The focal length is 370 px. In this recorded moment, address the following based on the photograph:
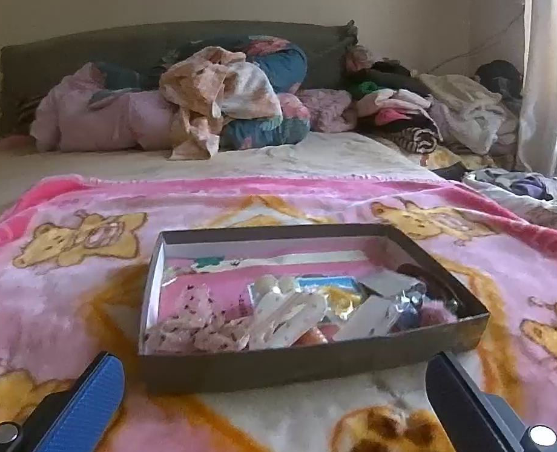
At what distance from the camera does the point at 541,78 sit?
142.9cm

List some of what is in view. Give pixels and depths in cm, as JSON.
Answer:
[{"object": "shallow dark box", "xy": [310, 375], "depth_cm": 26.3}]

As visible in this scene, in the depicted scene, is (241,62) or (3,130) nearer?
(241,62)

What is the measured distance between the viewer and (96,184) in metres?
0.733

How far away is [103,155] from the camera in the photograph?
1.179m

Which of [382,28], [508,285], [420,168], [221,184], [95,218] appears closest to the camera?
[508,285]

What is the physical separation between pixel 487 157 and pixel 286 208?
4.826ft

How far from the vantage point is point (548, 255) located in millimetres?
484

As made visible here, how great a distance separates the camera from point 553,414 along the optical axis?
8.20 inches

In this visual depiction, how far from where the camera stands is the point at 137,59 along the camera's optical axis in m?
1.801

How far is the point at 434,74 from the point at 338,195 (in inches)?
79.42

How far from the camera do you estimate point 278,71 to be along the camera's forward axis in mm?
1362

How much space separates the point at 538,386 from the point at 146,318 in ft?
1.116

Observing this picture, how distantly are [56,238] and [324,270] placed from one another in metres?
0.402

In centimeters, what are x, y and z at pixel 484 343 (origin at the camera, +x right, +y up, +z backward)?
(19.7, -10.8, -30.5)

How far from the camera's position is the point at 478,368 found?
27.3cm

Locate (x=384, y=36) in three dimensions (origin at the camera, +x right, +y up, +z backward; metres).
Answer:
(0.693, 1.257, -2.165)

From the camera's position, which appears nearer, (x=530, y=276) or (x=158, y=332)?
(x=158, y=332)
